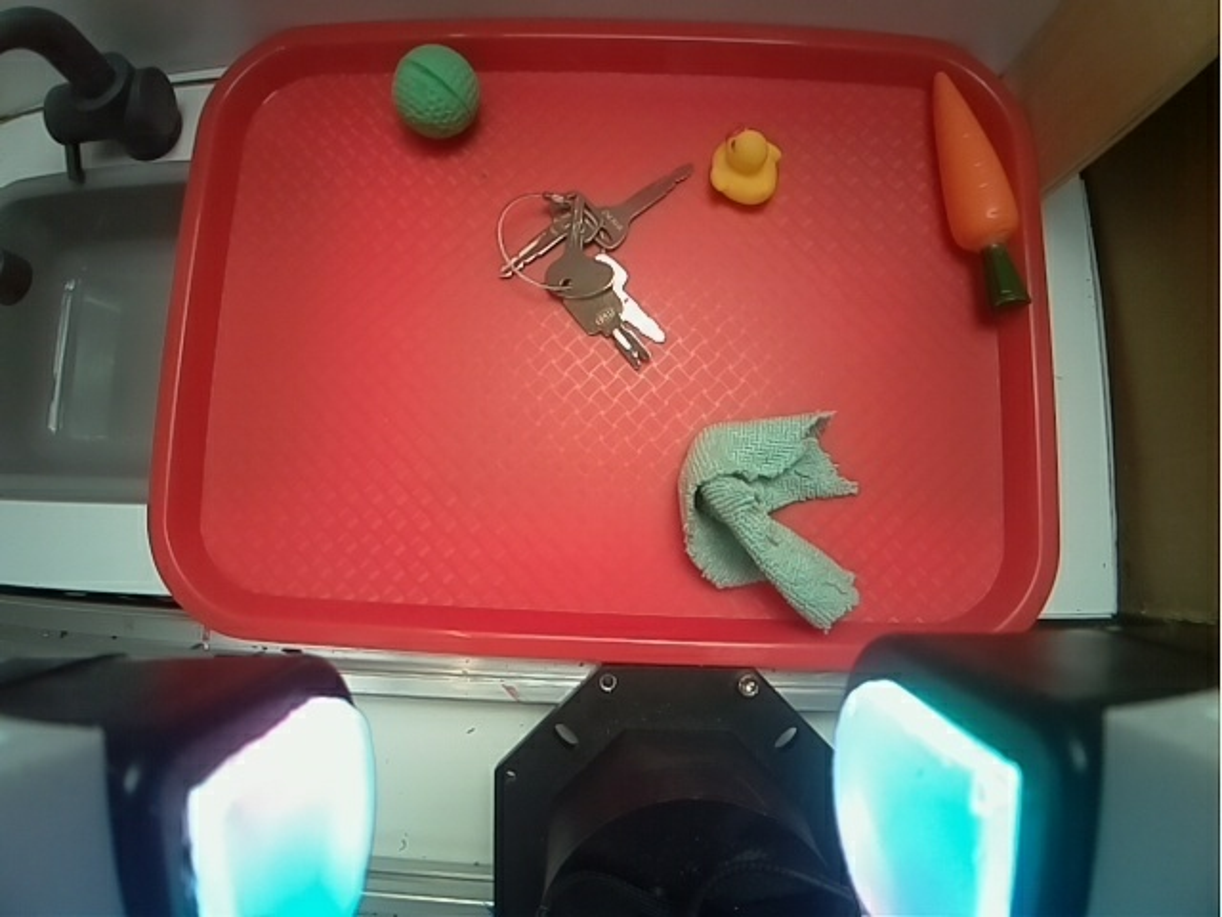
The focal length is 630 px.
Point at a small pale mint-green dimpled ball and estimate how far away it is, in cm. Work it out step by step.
Pixel: (436, 92)
Opposite edges: (392, 91), (480, 91)
Apparent size = 480 - 392 = 88 px
Physical size ~ 4.3 cm
Distance from the camera = focal length * physical size / apparent size = 630 * 4.3 / 88 = 30.8 cm
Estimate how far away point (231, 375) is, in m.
0.310
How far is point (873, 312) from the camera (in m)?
0.308
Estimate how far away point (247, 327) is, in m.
0.312
